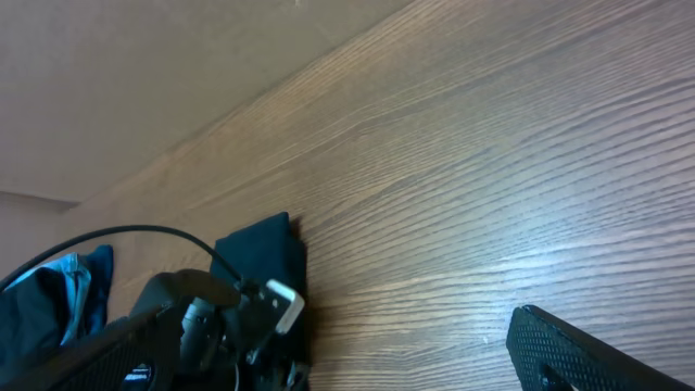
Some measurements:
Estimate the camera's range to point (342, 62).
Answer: Maybe 21.4 inches.
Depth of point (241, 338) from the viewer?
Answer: The depth is 12.8 inches.
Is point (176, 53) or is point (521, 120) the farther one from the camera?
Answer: Point (176, 53), it's more distant.
